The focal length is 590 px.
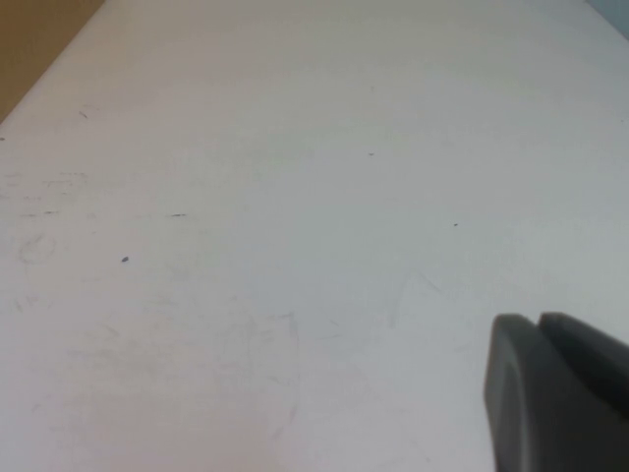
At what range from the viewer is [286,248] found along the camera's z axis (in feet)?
1.09

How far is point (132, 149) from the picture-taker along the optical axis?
1.357ft

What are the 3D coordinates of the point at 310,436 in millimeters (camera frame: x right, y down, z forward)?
(1, 79, 245)

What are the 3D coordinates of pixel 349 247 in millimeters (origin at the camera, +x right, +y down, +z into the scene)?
(24, 3, 333)

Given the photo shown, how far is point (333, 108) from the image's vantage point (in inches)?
18.00

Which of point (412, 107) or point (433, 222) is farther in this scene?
point (412, 107)

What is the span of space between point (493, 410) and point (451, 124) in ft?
1.16

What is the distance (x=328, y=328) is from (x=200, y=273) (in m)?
0.08

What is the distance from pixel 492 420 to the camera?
11.3 cm

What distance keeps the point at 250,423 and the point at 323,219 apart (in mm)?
141

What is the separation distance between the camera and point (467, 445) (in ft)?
0.79

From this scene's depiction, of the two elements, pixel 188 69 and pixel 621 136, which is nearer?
pixel 621 136

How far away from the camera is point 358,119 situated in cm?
44.5

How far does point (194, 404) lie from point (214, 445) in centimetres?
2.2

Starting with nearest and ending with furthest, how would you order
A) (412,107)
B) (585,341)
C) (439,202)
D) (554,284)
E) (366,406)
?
(585,341) → (366,406) → (554,284) → (439,202) → (412,107)

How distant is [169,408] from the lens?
25.5cm

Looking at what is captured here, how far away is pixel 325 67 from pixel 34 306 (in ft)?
1.05

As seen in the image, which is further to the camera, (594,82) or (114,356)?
(594,82)

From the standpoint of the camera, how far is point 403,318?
293 mm

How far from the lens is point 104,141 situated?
0.42 metres

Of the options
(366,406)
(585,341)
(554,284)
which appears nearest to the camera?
(585,341)

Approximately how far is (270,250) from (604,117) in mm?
282

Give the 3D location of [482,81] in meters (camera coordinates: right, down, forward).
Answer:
(0.144, -0.133, 0.491)
